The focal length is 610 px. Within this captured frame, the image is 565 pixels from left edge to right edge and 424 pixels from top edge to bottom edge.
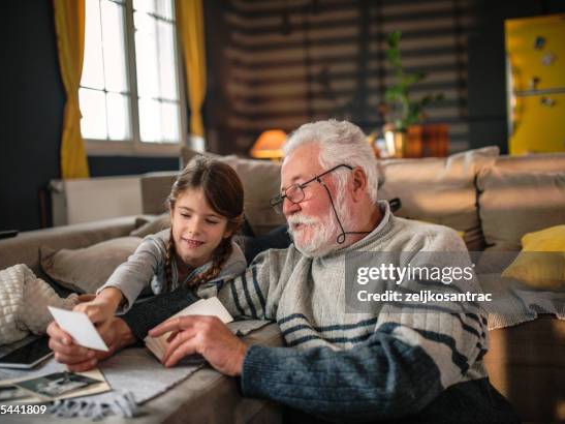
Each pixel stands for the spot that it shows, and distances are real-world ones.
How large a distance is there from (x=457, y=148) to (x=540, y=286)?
5.00 m

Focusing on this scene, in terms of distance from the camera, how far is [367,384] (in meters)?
1.13

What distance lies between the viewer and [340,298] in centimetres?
144

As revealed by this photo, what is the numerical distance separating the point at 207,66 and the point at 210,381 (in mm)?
5342

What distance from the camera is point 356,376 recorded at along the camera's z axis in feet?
3.73

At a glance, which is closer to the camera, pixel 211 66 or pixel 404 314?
pixel 404 314

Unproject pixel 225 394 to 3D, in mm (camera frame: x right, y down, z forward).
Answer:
(-110, 354, 1194)

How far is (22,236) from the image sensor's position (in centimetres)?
235

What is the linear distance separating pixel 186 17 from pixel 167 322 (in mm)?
4851

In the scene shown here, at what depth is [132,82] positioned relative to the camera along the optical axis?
16.0 ft

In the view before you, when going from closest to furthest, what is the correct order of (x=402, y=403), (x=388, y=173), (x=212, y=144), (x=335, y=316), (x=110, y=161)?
1. (x=402, y=403)
2. (x=335, y=316)
3. (x=388, y=173)
4. (x=110, y=161)
5. (x=212, y=144)

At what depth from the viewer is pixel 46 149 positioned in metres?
3.84

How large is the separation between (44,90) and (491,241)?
280cm

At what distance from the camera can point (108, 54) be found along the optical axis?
4.63m

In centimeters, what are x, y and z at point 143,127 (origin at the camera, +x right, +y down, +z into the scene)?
(-115, -69, 507)

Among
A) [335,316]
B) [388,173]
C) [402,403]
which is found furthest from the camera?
[388,173]

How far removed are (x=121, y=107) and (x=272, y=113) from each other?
9.31ft

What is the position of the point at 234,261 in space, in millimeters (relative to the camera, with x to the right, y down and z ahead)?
(-133, 138, 1724)

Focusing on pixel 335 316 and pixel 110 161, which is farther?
pixel 110 161

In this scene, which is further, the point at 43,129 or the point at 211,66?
the point at 211,66

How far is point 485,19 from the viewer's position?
653 cm

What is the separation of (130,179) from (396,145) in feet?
6.15

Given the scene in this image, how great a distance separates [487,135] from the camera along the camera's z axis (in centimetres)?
658
